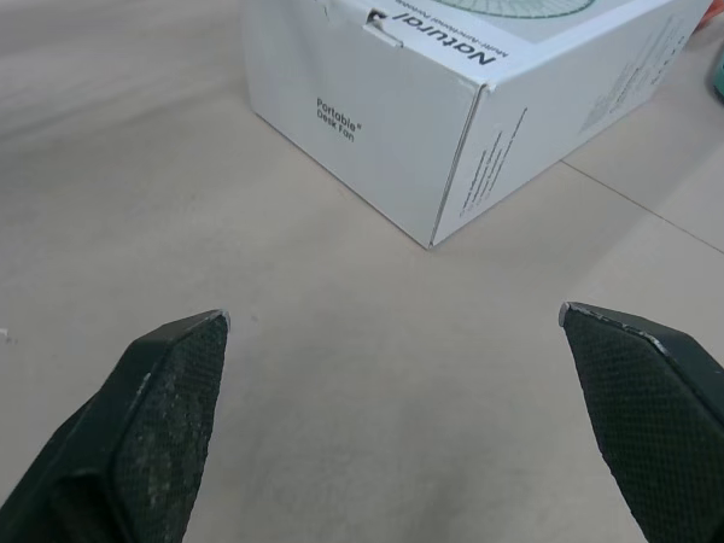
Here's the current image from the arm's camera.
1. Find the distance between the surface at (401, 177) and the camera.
22.3 centimetres
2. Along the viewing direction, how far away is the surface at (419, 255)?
23.2 centimetres
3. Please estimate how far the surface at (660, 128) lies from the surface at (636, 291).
16.8 centimetres
